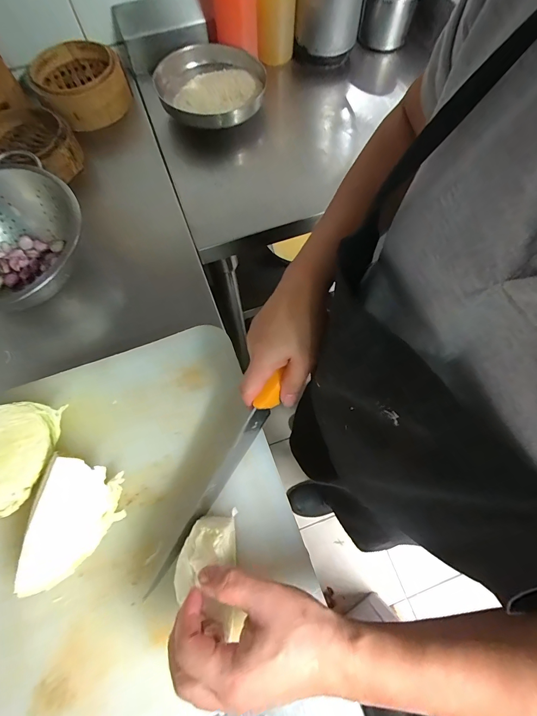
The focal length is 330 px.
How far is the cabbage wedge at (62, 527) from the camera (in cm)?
34.5
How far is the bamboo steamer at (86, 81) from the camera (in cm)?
61.2
